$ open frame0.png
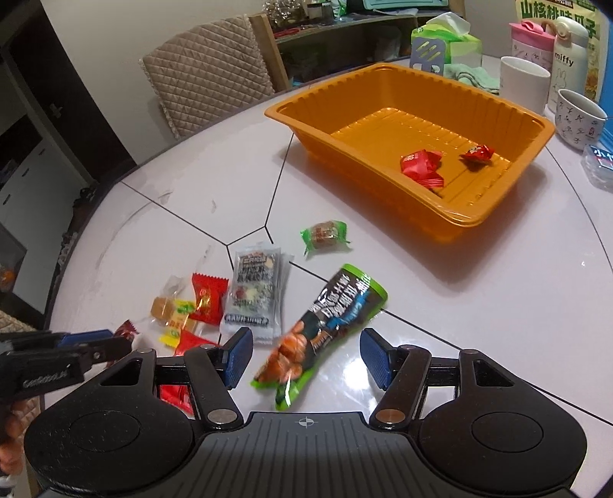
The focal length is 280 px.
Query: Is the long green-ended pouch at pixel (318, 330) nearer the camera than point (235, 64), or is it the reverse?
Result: The long green-ended pouch at pixel (318, 330)
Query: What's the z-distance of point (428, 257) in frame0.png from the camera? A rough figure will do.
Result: 9 in
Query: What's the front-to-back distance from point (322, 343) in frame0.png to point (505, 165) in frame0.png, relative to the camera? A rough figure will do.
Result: 3 in
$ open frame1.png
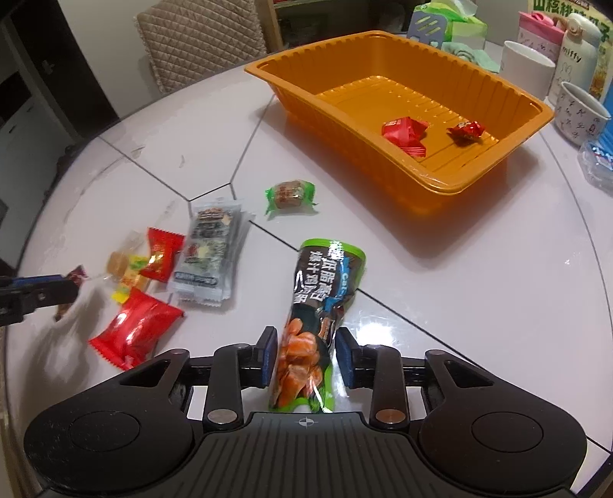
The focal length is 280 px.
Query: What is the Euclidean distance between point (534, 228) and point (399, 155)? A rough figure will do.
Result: 6 in
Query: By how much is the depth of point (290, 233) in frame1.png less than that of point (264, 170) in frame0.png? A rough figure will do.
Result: 5 in
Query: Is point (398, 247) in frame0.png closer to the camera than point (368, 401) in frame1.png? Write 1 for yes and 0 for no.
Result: 0
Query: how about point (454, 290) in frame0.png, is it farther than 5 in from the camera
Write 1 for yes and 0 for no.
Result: 1
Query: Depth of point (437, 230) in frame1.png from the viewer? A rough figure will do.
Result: 8 in
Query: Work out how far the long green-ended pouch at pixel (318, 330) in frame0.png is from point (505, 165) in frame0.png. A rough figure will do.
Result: 11 in
